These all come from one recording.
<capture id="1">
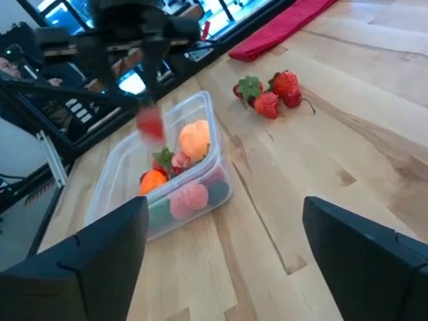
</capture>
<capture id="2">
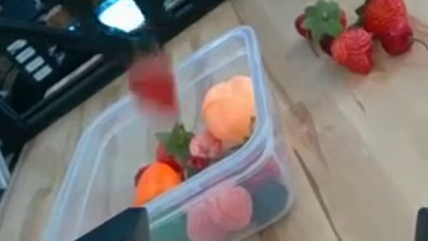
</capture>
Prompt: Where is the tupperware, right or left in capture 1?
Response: Left.

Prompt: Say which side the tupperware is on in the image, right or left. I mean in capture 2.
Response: Left.

